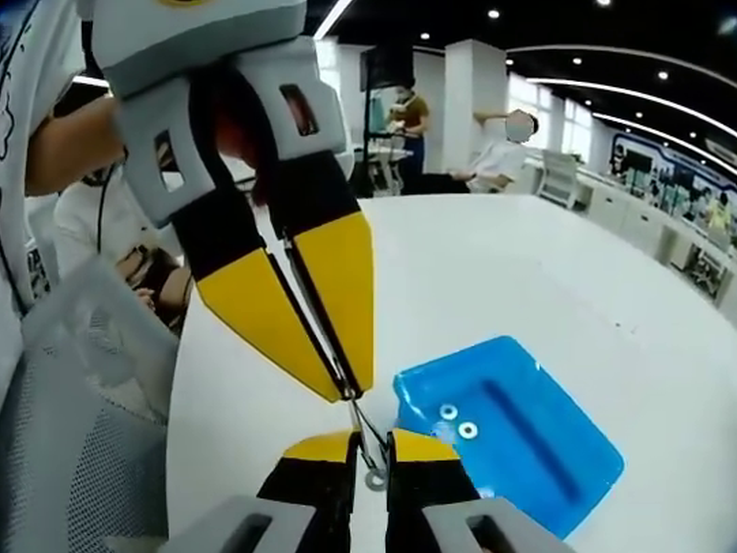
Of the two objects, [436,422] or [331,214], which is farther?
[436,422]

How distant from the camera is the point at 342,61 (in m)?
3.056

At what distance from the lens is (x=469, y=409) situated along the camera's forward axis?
0.227 m

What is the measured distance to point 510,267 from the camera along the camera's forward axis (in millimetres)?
462

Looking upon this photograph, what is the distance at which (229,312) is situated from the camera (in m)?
0.067

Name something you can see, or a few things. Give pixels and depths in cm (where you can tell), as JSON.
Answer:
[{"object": "tweezers", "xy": [367, 428]}, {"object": "blue container", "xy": [529, 446], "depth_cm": 18.6}]

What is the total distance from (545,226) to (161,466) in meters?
0.891

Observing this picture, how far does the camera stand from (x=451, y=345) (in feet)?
1.003

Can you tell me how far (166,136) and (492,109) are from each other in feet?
12.244

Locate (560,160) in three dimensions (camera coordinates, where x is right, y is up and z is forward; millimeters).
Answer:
(1688, 1047, 1971)

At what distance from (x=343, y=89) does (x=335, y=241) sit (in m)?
4.035

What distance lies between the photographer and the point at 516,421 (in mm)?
208

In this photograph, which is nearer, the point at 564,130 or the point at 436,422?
the point at 436,422

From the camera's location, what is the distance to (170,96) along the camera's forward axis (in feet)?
0.207

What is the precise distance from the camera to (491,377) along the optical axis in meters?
0.246

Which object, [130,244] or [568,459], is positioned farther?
[130,244]

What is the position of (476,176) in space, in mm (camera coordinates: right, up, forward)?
(758, 713, 1847)

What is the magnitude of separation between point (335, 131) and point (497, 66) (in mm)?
3888
